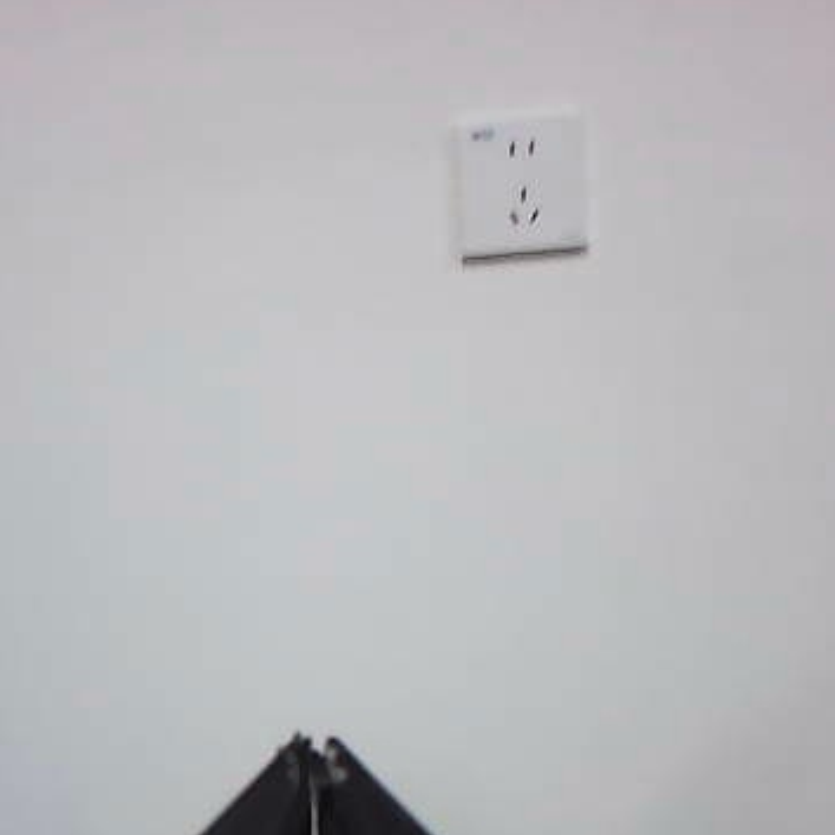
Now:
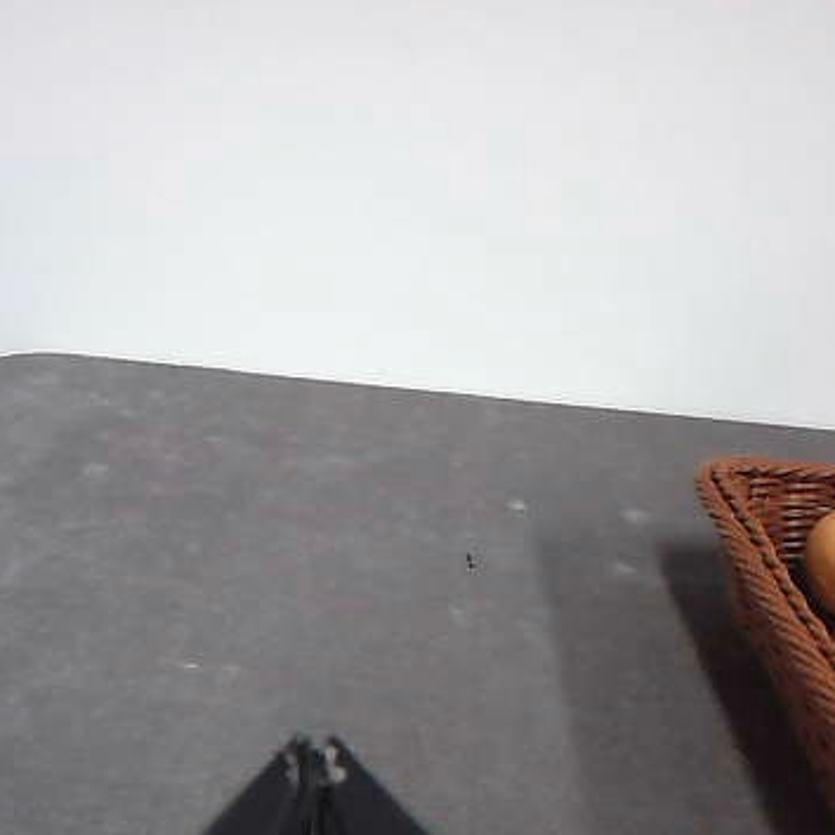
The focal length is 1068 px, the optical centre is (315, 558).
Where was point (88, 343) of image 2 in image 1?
out of view
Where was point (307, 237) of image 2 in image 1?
hidden
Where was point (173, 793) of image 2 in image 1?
out of view
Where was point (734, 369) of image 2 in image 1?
[700, 819]
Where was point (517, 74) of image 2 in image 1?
[454, 611]
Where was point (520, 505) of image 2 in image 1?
out of view
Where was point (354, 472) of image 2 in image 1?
out of view
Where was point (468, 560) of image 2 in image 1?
out of view
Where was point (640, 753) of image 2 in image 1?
out of view
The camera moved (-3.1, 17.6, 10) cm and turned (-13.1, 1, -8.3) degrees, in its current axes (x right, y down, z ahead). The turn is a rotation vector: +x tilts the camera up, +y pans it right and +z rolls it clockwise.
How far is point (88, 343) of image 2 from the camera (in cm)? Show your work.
In image 1: out of view, so can't triangulate
Depth ≈ 76.1 cm
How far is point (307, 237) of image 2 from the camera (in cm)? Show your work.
In image 1: hidden, so can't triangulate
Depth ≈ 71.9 cm
